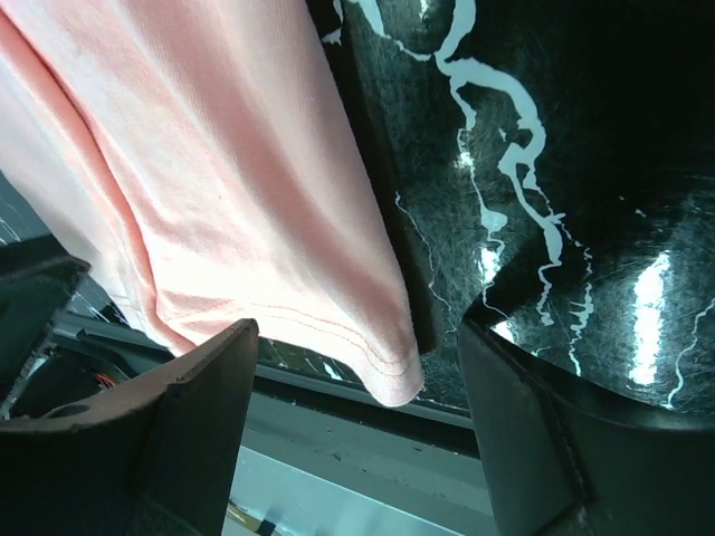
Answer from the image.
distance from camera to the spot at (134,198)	6.5 inches.
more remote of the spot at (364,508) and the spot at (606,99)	The spot at (364,508).
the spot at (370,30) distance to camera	3.7 inches.
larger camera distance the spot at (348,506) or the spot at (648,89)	The spot at (348,506).
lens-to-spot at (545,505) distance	3.2 inches.
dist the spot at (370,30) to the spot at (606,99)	2.0 inches.
